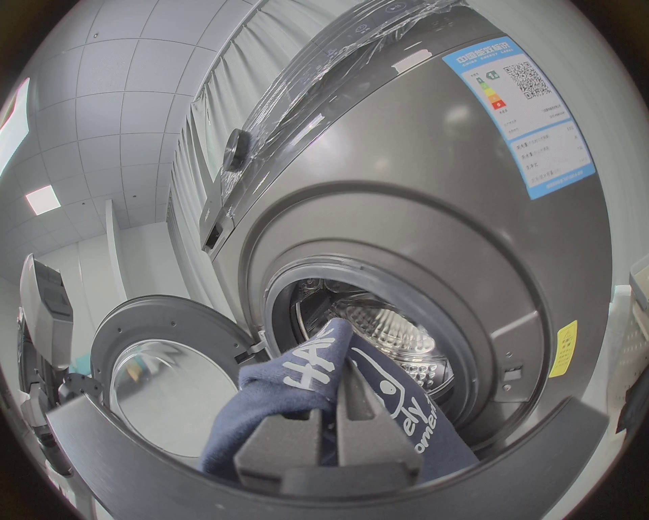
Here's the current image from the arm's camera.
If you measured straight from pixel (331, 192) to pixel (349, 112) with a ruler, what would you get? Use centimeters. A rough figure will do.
It comes to 7 centimeters.
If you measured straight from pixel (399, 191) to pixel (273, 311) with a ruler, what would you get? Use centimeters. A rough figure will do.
It comes to 25 centimeters.
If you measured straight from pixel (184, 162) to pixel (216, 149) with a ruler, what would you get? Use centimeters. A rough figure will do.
It comes to 91 centimeters.
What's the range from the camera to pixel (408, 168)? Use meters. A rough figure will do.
I'd say 0.10 meters.
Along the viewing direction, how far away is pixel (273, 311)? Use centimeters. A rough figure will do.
Close to 27 centimeters.
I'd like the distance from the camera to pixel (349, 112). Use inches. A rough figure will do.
Roughly 4 inches.
